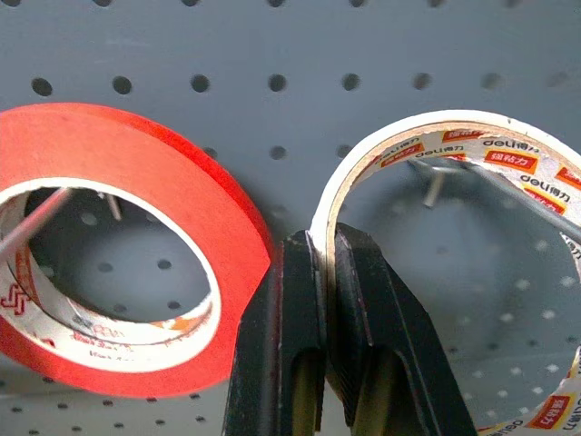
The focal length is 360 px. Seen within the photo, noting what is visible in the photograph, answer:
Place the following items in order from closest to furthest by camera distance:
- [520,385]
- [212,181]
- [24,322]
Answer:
[212,181] → [24,322] → [520,385]

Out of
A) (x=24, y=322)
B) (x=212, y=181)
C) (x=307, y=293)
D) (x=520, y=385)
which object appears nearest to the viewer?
(x=307, y=293)

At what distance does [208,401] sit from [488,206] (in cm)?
17.2

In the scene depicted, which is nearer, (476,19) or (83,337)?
(476,19)

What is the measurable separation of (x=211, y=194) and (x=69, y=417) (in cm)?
18.0

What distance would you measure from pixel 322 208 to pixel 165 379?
0.116 meters

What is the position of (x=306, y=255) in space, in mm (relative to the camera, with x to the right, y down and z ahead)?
(4, 8, 75)

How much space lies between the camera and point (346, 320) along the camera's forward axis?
0.230 feet

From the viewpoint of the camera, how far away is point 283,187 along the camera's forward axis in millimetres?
139

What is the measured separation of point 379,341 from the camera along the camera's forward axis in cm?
6.0

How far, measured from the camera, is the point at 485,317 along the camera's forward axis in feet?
0.560

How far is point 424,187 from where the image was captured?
0.136 m

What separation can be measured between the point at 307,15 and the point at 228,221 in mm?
68

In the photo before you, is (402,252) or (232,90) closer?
(232,90)

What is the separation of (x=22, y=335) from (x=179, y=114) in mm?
111

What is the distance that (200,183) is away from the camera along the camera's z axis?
0.109m

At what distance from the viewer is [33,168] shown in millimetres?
109

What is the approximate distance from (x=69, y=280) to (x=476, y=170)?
0.166 metres

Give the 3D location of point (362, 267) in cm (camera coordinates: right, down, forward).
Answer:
(1.6, 1.0, 7.3)

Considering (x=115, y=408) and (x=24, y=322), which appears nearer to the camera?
(x=24, y=322)

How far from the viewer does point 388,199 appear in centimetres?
13.8

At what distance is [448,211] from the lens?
0.142 m

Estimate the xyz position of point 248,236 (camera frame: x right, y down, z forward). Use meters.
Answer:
(-0.012, 0.007, 0.117)
